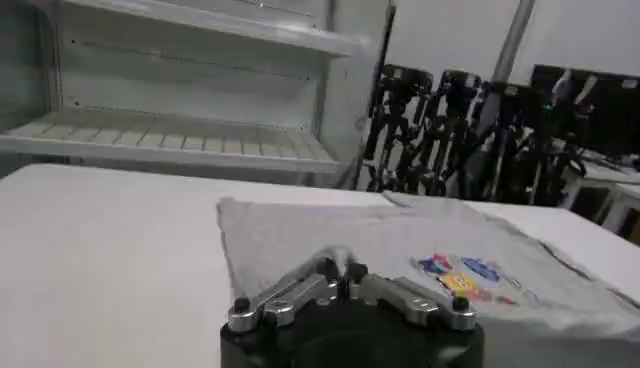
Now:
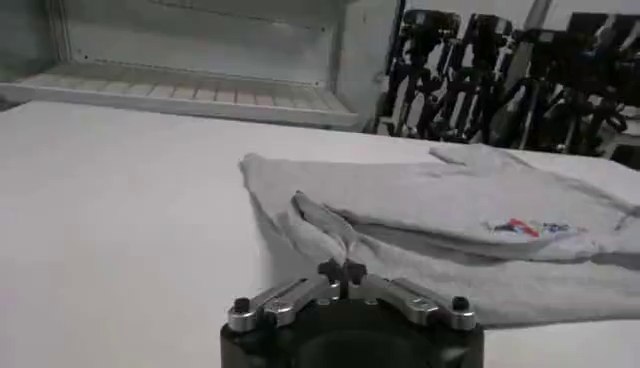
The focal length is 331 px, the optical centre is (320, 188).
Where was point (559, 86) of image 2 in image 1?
[528, 129]
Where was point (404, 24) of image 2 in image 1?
[384, 76]
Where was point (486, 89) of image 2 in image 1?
[459, 135]
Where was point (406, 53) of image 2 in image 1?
[385, 103]
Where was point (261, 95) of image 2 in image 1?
[248, 142]
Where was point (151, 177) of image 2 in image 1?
[146, 249]
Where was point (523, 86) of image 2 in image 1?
[493, 133]
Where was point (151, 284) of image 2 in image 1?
out of view
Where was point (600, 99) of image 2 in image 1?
[563, 144]
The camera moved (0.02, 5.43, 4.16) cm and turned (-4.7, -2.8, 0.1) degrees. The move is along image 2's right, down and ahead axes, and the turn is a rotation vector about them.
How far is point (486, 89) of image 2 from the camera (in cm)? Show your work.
Match in image 1: (459, 135)
Lens distortion: small
With the camera's turn undone = (459, 135) rotated by (4.7, 2.8, -0.1) degrees = (481, 105)
Shift in y = 105 - 89 = 16 px
Pixels from centre = 105 - 188 = -83 px
Depth = (focal length · move down - pixels from centre · move ahead) / shift = (331 · 5.43 - (-83) · 4.16) / 16 = (1797.33 - (-345.28)) / 16 = 2142.61 / 16 = 133.9 cm
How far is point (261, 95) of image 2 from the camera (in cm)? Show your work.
Match in image 1: (248, 142)
Lens distortion: small
With the camera's turn undone = (248, 142) rotated by (4.7, 2.8, -0.1) degrees = (264, 115)
Shift in y = 115 - 95 = 20 px
Pixels from centre = 115 - 188 = -73 px
Depth = (focal length · move down - pixels from centre · move ahead) / shift = (331 · 5.43 - (-73) · 4.16) / 20 = (1797.33 - (-303.68)) / 20 = 2101.01 / 20 = 105.1 cm
